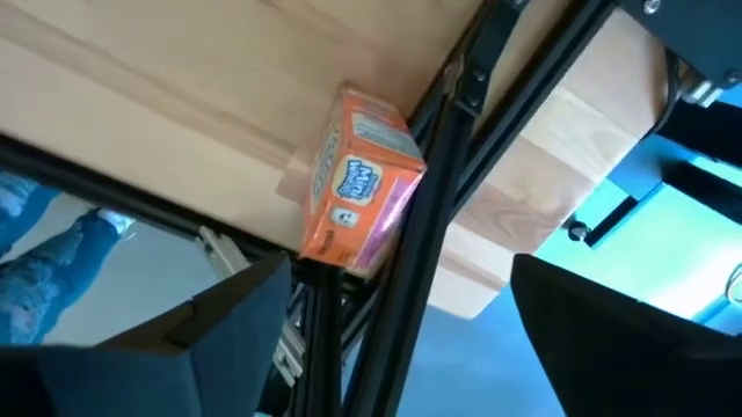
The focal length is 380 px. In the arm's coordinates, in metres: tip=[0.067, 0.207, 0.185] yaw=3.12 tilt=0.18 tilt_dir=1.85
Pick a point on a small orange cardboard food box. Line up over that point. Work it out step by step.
Small orange cardboard food box: at (355, 185)
Spot straight below the gripper: (384, 163)
Offset right in the picture: about -0.013 m
Offset up in the picture: about -0.010 m
Picture right, in the arm's axes = (cos(yaw), sin(yaw)) = (cos(3.12), sin(3.12)) = (-1.000, 0.022)
Picture up, in the arm's axes = (-sin(yaw), cos(yaw)) = (-0.022, -1.000)
Move = offset right * picture right + offset up * picture up = -0.013 * (-1.000, 0.022) + (-0.010) * (-0.022, -1.000) = (0.013, 0.010) m
Goal = tip + move = (0.067, 0.207) + (0.013, 0.010) = (0.080, 0.217) m
Length of the move = sqrt(0.013^2 + 0.010^2) = 0.016 m
Lined up already (within 0.02 m)? 0.016 < 0.02, so yes
